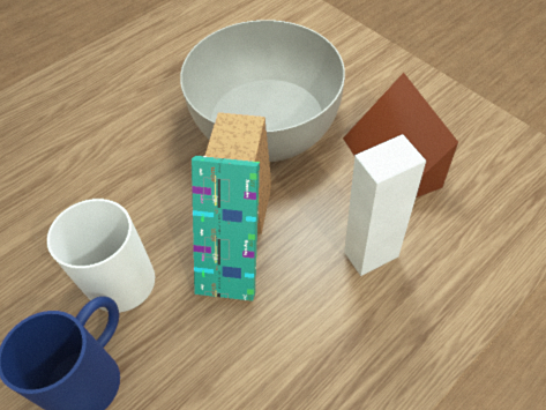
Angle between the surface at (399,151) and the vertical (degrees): 90
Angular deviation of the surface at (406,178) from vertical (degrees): 0
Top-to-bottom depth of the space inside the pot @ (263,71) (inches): 3.0
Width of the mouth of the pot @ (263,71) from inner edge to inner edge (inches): 7.4
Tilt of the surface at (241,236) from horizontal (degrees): 57
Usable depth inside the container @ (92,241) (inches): 3.8
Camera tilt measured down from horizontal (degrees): 54
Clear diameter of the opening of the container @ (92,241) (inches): 2.8
